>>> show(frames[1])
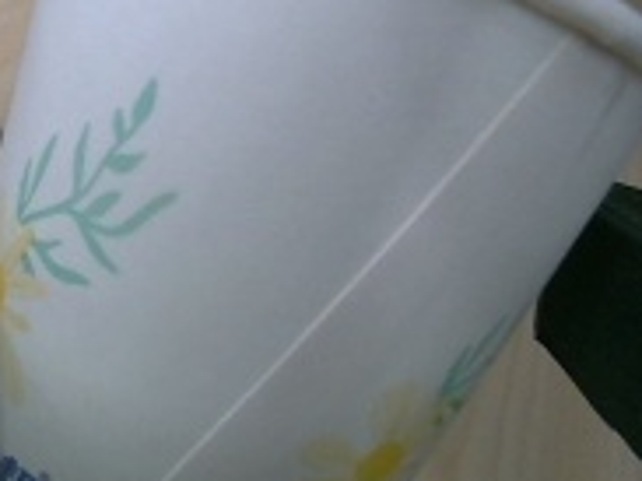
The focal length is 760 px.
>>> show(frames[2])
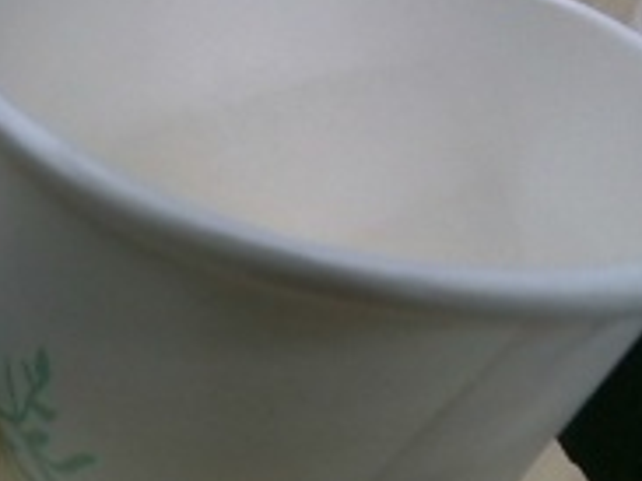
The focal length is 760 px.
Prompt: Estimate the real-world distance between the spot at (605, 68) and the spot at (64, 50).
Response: approximately 5.7 centimeters

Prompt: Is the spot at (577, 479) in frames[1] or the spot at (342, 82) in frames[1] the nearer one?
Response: the spot at (342, 82) in frames[1]

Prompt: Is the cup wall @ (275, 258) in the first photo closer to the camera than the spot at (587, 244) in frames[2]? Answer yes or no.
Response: yes

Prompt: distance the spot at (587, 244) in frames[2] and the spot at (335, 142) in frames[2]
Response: approximately 3.3 centimeters

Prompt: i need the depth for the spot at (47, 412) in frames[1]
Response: approximately 6.7 centimeters

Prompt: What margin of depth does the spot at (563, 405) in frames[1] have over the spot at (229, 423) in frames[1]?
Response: approximately 13.9 centimeters

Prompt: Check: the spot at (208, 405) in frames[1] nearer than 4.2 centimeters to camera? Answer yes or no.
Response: no

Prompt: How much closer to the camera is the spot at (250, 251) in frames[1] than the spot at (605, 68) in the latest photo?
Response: 2.5 centimeters

